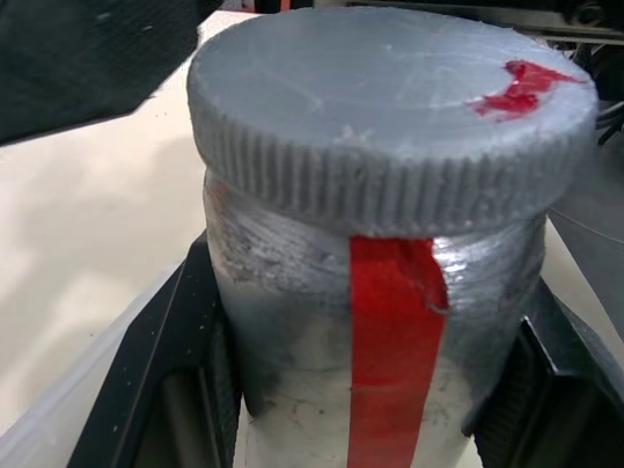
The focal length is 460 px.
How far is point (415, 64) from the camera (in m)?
0.06
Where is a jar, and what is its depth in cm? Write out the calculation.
Pixel: (381, 373)
Edges: (208, 243), (542, 243)
Size in the image = 542 - 208 = 334 px
Real size ≈ 4.4 cm
Distance from the camera = focal length · real size / size in the image = 460 · 4.4 / 334 = 6.1 cm
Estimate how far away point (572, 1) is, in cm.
8.1
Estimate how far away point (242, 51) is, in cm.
6.1
